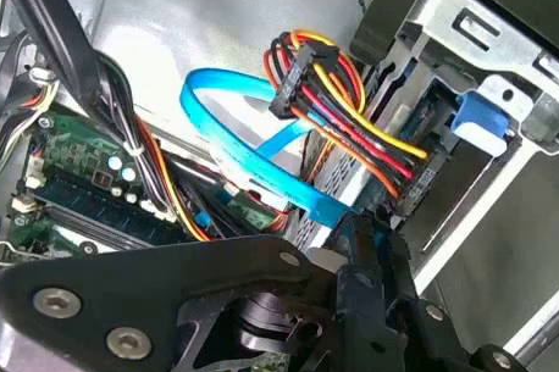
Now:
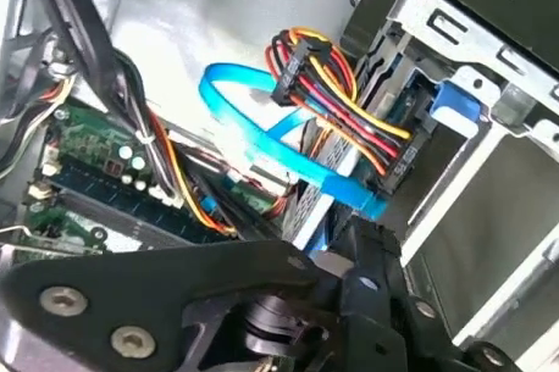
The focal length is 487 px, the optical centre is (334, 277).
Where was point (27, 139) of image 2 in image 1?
[10, 149]
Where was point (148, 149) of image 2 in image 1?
[137, 161]
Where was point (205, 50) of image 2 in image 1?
[201, 54]
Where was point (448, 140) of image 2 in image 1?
[470, 160]
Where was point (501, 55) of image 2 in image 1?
[538, 63]
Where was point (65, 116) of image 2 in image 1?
[50, 124]
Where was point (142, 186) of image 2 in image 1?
[133, 198]
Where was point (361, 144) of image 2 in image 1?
[370, 163]
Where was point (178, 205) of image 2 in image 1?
[171, 219]
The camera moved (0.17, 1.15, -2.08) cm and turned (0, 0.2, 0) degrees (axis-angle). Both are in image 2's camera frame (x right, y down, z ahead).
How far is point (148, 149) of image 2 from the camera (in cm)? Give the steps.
In image 1: (137, 161)
Lens distortion: small
With the camera's turn undone = (137, 161) rotated by (0, -0.2, 0) degrees = (135, 161)
Parallax in x = 135 − 148 = -13 px
Pixels from centre = 135 − 334 = -199 px
Depth = (focal length × move right − pixels from centre × move ahead) / parallax = (487 × 0.17 − (-199) × (-2.08)) / (-13) = (82.79 − 413.92) / (-13) = -331.13 / (-13) = 25.5 cm
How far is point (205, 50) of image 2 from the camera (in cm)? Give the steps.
In image 1: (201, 54)
Lens distortion: small
With the camera's turn undone = (201, 54) rotated by (0, -0.2, 0) degrees = (199, 54)
Parallax in x = 199 − 205 = -6 px, too small to triangulate
Estimated depth ≈ 29.5 cm
